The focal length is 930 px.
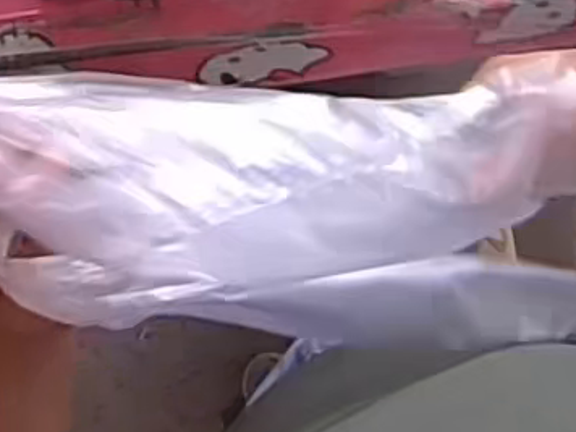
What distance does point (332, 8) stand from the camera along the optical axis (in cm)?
57.1

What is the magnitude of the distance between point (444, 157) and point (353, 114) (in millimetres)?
43

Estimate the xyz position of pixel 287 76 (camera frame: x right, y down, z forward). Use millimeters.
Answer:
(0, -94, 621)

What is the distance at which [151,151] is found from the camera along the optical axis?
12.66 inches

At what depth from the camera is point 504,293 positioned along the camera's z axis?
16.11 inches

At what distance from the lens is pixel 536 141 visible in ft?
1.31

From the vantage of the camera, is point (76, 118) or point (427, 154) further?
point (427, 154)

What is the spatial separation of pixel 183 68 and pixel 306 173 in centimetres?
29.4

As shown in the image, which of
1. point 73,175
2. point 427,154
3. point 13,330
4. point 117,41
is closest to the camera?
point 73,175

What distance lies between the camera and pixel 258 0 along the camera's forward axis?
573mm

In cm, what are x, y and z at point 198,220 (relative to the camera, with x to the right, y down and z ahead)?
(-3.0, 0.2, 30.6)

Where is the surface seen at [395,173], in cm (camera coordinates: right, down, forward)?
(4.1, -1.6, 35.0)

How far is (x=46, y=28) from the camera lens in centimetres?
56.7

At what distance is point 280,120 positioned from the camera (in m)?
0.35

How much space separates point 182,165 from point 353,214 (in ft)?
0.22

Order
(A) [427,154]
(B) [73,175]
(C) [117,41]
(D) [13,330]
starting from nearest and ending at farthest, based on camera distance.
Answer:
(B) [73,175] → (A) [427,154] → (D) [13,330] → (C) [117,41]

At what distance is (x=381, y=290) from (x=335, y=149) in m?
0.08

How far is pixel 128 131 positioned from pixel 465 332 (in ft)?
0.57

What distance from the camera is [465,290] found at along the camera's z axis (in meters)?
0.40

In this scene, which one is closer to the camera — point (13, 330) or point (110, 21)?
point (13, 330)

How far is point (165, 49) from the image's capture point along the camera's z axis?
569 millimetres

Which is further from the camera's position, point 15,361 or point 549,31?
point 549,31

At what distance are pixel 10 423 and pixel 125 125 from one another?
0.18 metres
